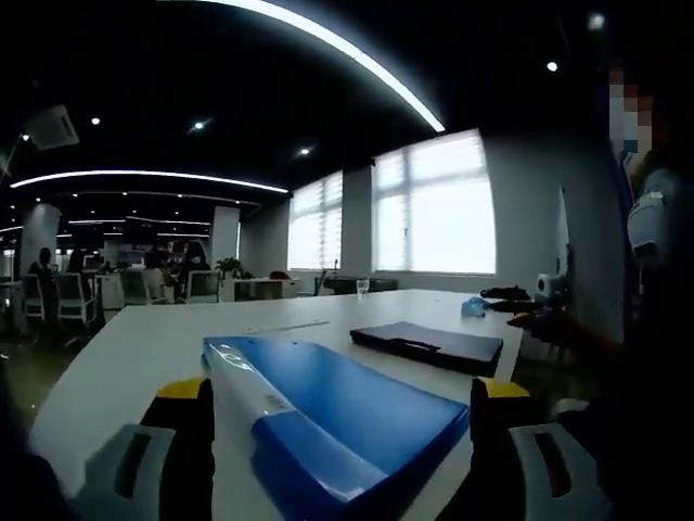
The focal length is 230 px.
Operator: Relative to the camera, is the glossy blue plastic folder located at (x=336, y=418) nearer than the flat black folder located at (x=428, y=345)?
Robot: yes
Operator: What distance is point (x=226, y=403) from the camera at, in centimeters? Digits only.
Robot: 18.9
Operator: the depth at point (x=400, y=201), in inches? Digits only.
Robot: 118.0
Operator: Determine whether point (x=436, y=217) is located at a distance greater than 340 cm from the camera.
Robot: no
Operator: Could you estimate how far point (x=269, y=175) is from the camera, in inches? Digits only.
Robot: 177.9
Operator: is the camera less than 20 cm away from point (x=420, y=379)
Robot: no
